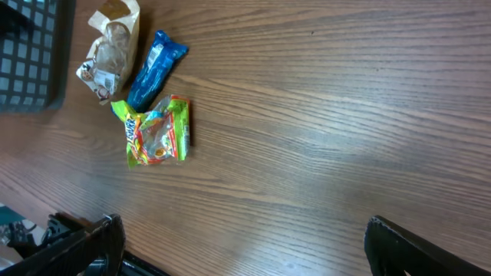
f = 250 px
Q: You're trying to reach the blue packet at (167, 50). Move left or right? Use a full sentence.
A: The side of the gripper that the blue packet at (167, 50) is on is the left.
Q: Going 10 inches along the direction the fingers point: short of the blue packet at (167, 50) still? Write 1 for yes and 0 for no.
A: 1
Q: Using the camera on the wrist, should the hand be nudged up or down to point right at the blue packet at (167, 50)? Use a full sentence.
A: In the wrist camera frame, the gripper points at the blue packet at (167, 50) by going up.
